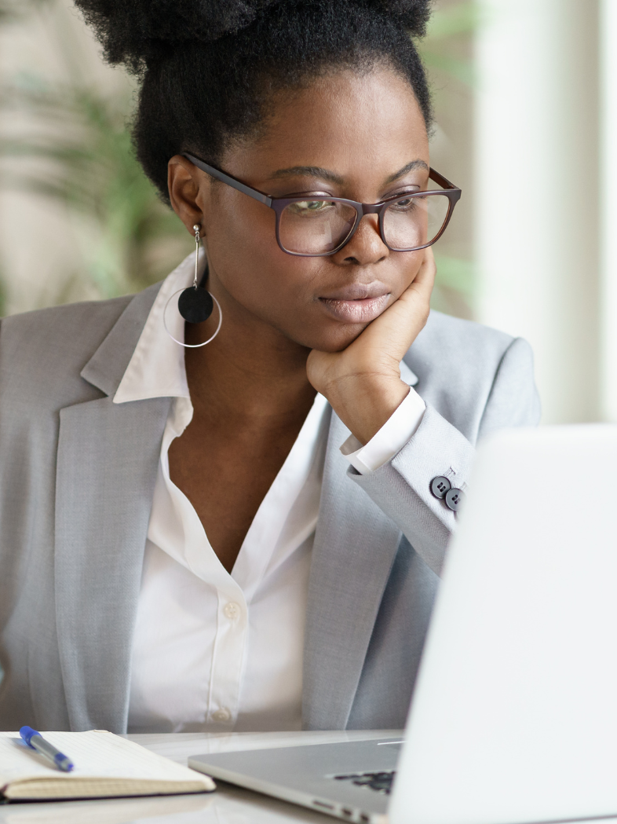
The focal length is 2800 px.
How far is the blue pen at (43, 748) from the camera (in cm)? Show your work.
Opposite edges: (19, 729), (73, 769)
Real span across the line of sight ≈ 4.2 cm
Span in pixels = sqrt((73 - 19)^2 + (769 - 729)^2) = 67 px
Distance from the camera = focal length * real span / span in pixels = 2800 * 4.2 / 67 = 175.5 cm
